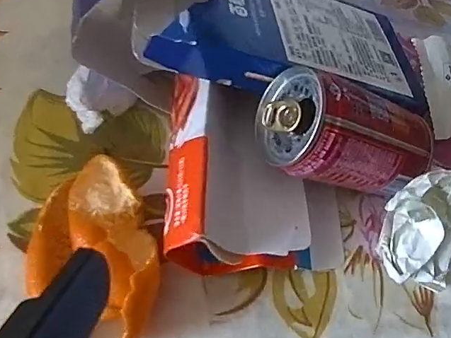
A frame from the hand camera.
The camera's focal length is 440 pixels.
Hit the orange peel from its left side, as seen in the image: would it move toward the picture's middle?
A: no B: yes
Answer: B
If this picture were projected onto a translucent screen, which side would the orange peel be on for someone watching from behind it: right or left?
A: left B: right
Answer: B
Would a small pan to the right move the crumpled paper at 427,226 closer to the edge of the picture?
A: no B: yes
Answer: A
